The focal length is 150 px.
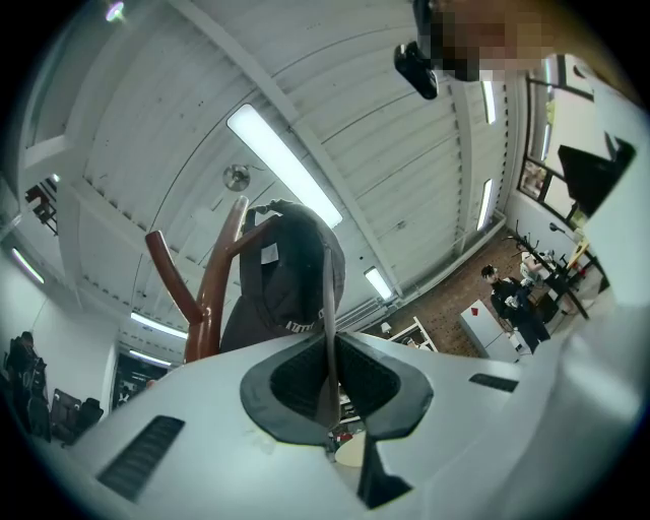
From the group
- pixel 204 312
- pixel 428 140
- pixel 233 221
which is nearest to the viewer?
pixel 204 312

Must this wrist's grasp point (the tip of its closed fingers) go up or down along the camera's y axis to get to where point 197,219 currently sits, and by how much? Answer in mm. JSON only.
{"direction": "up", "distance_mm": 330}

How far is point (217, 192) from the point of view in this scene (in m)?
0.965

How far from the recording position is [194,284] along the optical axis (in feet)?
4.725

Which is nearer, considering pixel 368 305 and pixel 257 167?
pixel 257 167

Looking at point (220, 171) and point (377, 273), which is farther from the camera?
point (377, 273)

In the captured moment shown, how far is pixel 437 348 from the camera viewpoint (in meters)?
2.153

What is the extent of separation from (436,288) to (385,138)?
2872 millimetres

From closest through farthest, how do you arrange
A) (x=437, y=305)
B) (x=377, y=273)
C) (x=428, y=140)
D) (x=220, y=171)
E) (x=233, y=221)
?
(x=233, y=221), (x=220, y=171), (x=428, y=140), (x=377, y=273), (x=437, y=305)

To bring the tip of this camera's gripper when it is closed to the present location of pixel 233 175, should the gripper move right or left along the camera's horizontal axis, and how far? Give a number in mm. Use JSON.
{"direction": "left", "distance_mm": 511}

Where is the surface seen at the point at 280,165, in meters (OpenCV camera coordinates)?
(-0.256, -0.536, 0.758)

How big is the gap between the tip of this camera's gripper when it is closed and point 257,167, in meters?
1.214

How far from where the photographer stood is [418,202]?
1559mm

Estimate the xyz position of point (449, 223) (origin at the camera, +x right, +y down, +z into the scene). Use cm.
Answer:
(192.0, -56.9, 197.7)

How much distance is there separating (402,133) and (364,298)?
2446mm

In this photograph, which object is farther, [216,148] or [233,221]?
[216,148]

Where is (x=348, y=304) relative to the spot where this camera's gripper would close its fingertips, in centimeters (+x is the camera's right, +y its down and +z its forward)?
(39.6, 74.1, 256.8)

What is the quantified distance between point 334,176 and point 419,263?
2.233 m

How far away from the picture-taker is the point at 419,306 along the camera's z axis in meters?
2.703

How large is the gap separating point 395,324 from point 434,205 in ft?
7.471

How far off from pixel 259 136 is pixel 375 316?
10.311ft

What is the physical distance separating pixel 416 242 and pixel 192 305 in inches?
95.76

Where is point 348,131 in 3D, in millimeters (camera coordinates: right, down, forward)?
(166, -956, 928)

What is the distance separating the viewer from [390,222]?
1.663 meters

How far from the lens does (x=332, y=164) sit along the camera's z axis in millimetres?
964

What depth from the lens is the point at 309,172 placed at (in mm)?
839

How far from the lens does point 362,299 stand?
2.683m
